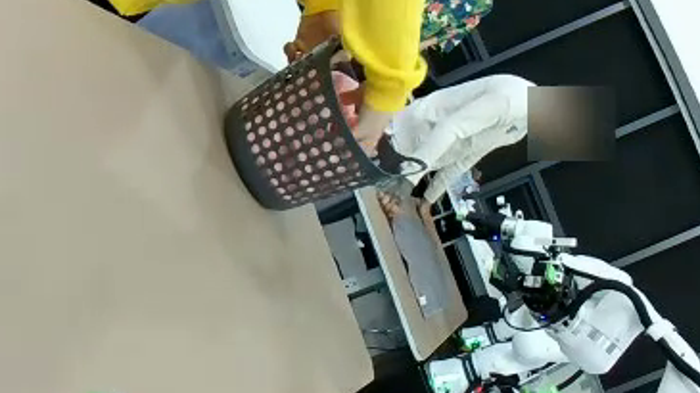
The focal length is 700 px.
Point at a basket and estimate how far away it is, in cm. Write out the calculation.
Pixel: (296, 154)
Edges: (272, 76), (332, 196)
Span in the image = √((332 - 272)² + (196 - 76)²) = 134 px
True span ≈ 20.4 cm
Depth = focal length × true span / span in the image = 700 × 20.4 / 134 = 106.6 cm
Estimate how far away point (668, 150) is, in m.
4.580
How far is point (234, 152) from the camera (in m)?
1.044
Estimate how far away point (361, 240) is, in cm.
224.7
